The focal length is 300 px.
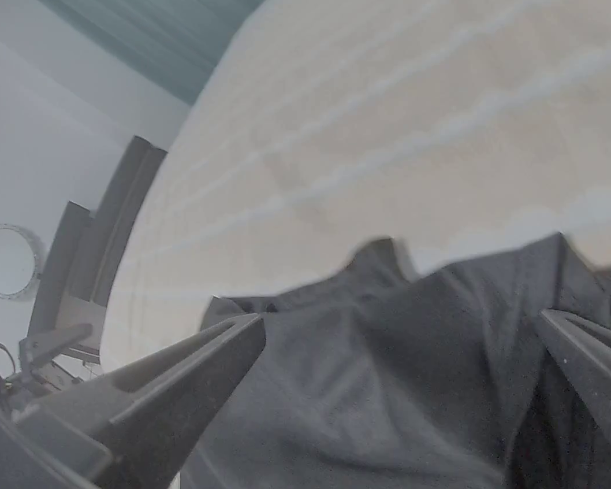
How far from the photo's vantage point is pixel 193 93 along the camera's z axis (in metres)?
2.23

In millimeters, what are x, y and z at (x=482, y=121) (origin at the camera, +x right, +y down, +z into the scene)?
(94, -64, 132)

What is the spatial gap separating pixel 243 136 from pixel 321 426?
0.37 meters

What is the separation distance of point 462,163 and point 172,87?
2.66 metres

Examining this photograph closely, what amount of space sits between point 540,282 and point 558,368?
0.03 m

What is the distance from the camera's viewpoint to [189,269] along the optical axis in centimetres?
39.5

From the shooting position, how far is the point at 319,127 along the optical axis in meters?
0.26

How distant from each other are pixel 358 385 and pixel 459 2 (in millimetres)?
281

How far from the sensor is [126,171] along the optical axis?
81.99 inches

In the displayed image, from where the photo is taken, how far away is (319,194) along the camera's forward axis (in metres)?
0.23

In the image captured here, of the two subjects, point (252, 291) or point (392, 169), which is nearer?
point (392, 169)

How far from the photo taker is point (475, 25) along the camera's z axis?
150 millimetres

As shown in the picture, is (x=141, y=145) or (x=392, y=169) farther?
(x=141, y=145)

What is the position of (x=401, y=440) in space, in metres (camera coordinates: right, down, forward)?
(0.034, 0.085, 0.116)

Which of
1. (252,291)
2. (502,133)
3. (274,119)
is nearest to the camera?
(502,133)

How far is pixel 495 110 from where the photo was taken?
12.7 centimetres

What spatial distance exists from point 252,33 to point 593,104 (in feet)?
3.42

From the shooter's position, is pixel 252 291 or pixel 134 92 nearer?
pixel 252 291

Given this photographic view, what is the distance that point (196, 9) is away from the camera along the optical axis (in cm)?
146.9

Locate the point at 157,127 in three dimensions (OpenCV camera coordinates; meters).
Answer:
(-1.203, -0.838, 2.213)

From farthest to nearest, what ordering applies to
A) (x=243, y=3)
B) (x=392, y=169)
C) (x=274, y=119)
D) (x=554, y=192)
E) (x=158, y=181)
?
(x=243, y=3) → (x=158, y=181) → (x=274, y=119) → (x=392, y=169) → (x=554, y=192)

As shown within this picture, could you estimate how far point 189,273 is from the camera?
1.277 feet

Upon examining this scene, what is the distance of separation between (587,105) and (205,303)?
0.35 metres
